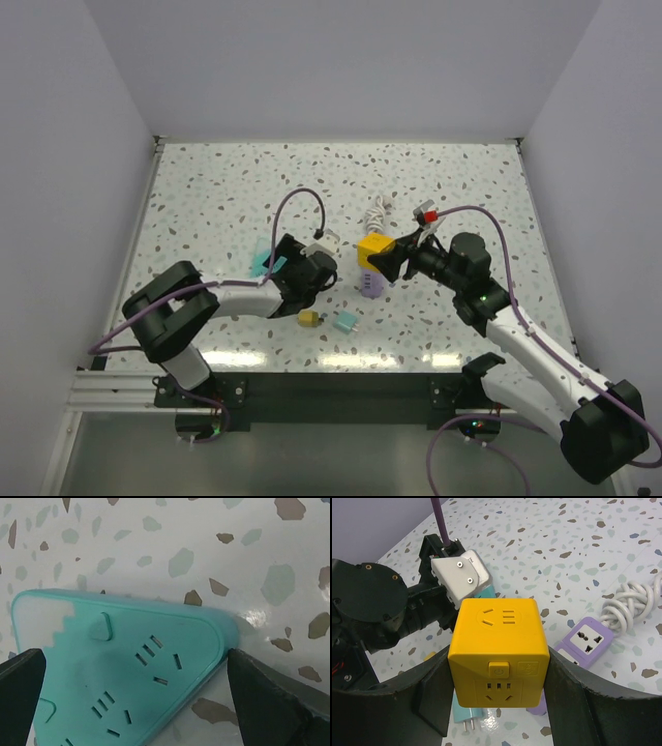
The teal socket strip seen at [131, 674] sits 14 mm from the gripper's fingertips.
